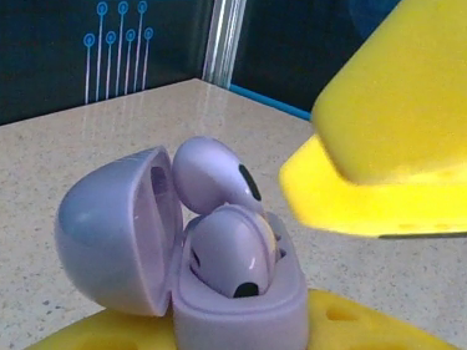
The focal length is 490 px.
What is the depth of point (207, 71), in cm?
84.8
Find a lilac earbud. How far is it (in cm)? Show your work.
Pixel: (233, 241)
Edges: (228, 204), (237, 296)
Apparent size = sqrt((237 - 228)^2 + (296 - 204)^2) = 92 px
Actual size ≈ 1.4 cm
Depth = focal length * actual size / apparent size = 490 * 1.4 / 92 = 7.5 cm
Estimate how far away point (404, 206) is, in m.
0.112
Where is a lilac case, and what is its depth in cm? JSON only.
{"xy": [120, 237], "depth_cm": 6.3}
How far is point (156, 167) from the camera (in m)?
0.085
